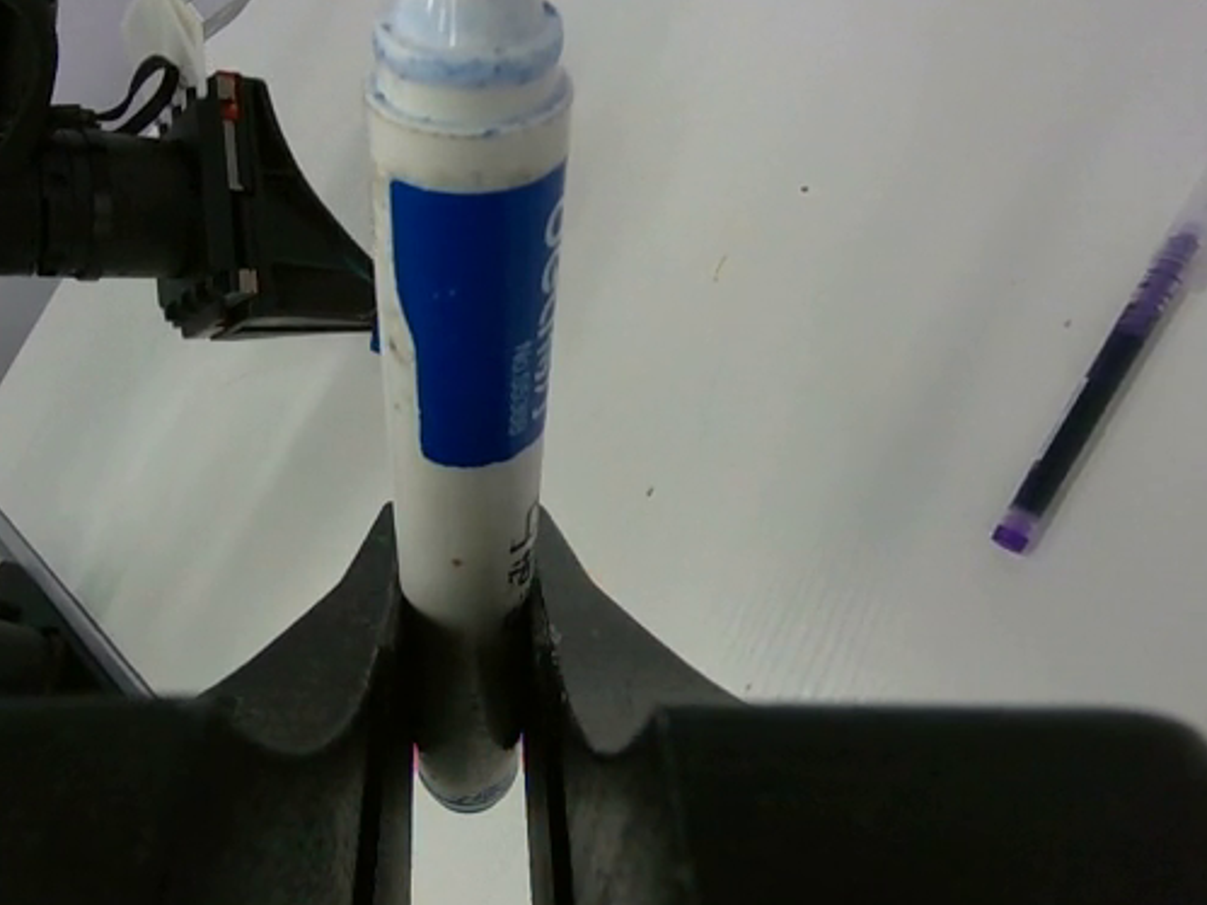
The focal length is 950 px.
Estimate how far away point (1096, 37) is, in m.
0.334
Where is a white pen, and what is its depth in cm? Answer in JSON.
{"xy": [468, 90], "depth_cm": 6.1}
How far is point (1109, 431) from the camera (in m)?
0.285
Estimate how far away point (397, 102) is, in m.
0.063
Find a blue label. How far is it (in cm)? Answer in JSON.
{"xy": [477, 255], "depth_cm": 6.9}
